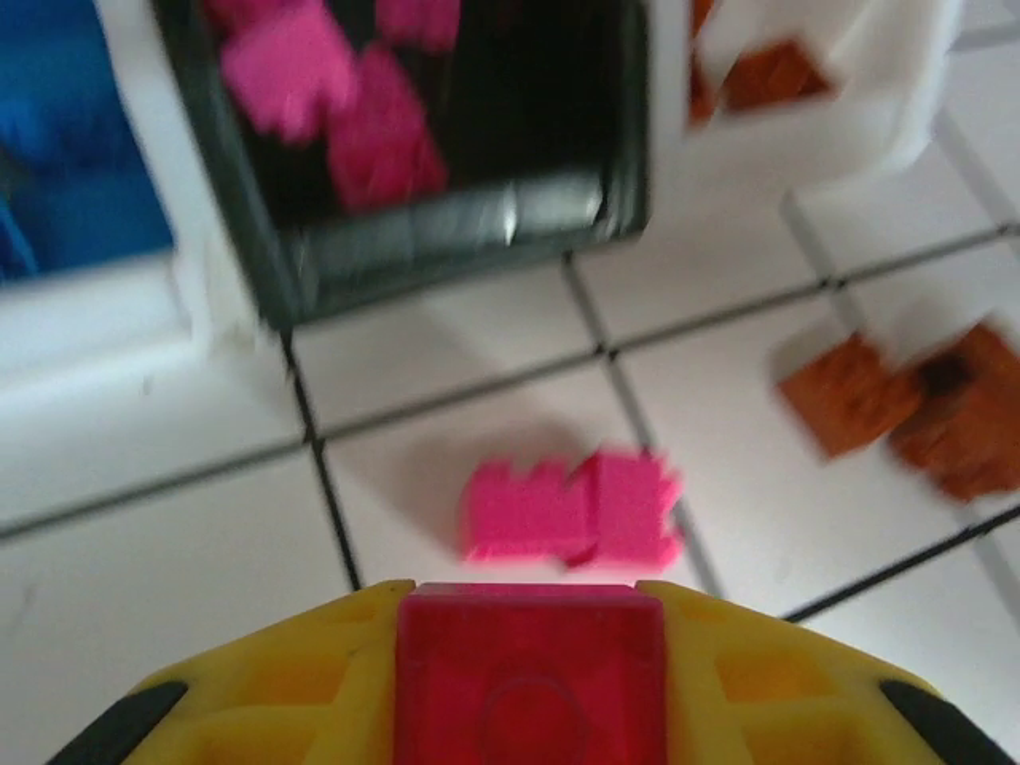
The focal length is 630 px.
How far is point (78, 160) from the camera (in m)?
0.172
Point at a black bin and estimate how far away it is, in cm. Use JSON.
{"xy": [536, 104], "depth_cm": 22.4}
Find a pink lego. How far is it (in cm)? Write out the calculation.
Position in the image: (426, 24)
Edges: (376, 26), (458, 26)
Apparent size = 458 - 376 = 82 px
Actual size ≈ 3.1 cm
Depth = focal length * actual size / apparent size = 630 * 3.1 / 82 = 23.8 cm
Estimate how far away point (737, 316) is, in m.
0.230
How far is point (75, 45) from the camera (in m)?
0.166
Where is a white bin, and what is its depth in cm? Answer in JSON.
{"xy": [883, 48], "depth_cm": 22.5}
